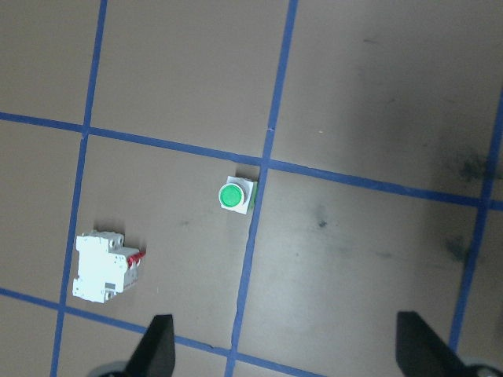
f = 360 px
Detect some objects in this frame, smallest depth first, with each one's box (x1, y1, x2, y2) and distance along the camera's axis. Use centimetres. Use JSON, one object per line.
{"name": "white block with green button", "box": [218, 176, 257, 214], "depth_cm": 37.2}
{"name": "white plastic block", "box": [72, 230, 145, 303], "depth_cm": 42.9}

